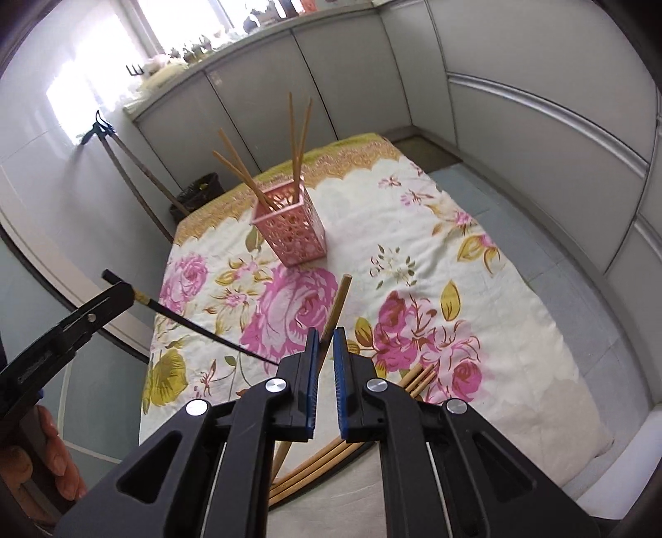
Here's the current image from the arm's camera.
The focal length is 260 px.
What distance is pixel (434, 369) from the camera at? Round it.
around 22 centimeters
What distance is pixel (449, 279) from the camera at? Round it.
around 27 centimeters
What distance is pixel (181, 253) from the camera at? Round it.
around 54 centimeters
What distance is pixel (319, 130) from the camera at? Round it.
around 105 centimeters
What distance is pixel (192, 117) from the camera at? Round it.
around 85 centimeters
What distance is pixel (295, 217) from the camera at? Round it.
around 32 centimeters
